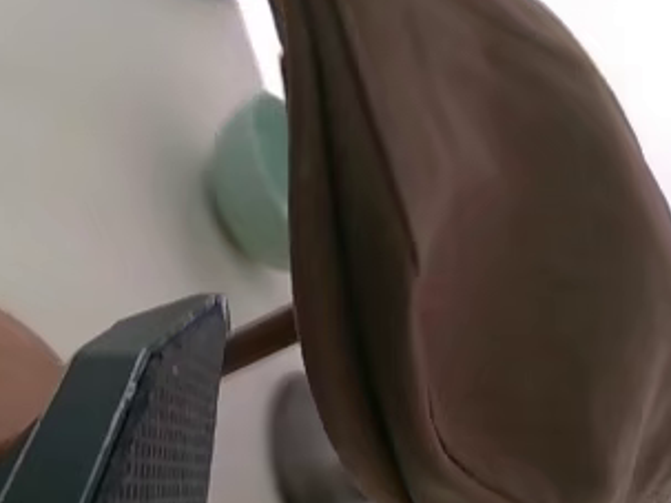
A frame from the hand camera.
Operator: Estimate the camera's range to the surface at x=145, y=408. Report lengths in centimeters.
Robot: 7.3 cm
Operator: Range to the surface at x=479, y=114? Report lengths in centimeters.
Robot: 14.9 cm
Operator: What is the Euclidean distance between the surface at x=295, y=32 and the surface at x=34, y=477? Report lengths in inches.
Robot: 3.4 in
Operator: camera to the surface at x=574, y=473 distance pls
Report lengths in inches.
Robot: 5.5 in
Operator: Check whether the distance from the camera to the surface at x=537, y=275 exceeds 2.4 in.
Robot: yes
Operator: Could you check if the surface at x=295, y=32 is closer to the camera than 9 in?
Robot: yes
